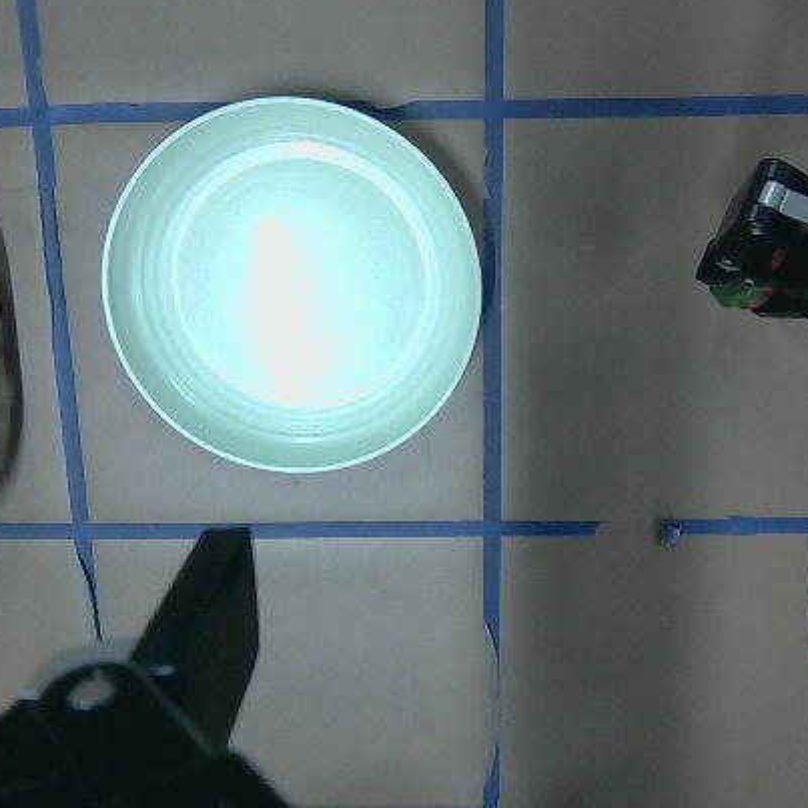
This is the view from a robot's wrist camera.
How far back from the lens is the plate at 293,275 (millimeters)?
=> Its depth is about 499 mm.
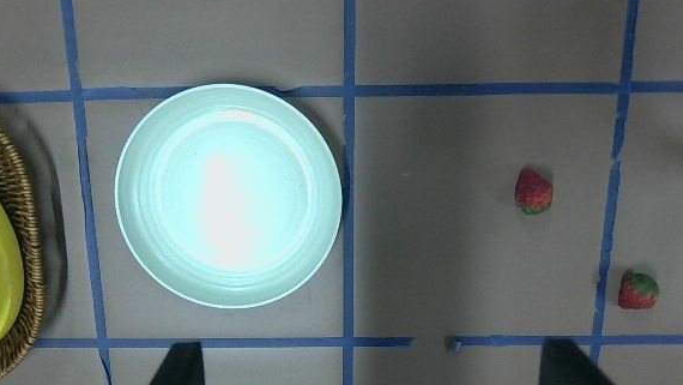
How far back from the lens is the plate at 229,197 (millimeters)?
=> Its depth is about 500 mm.
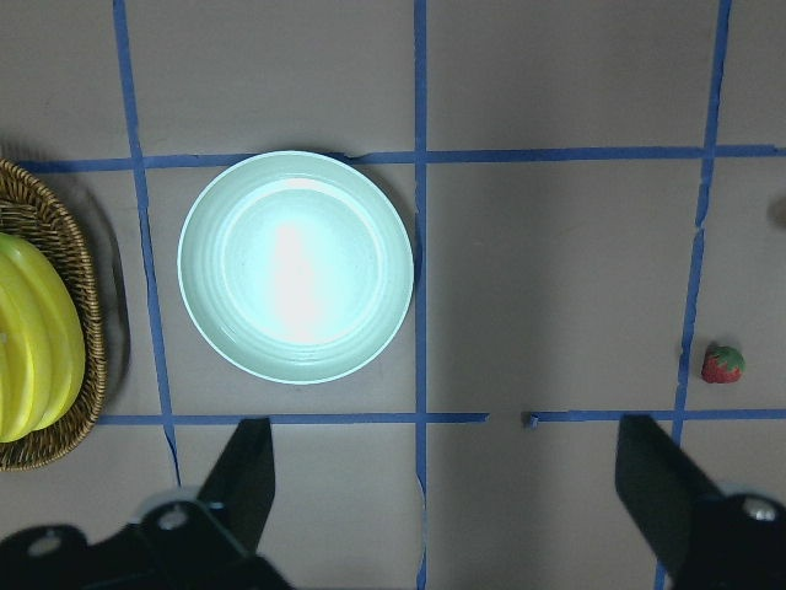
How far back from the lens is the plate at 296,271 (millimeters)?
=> Its depth is about 493 mm.
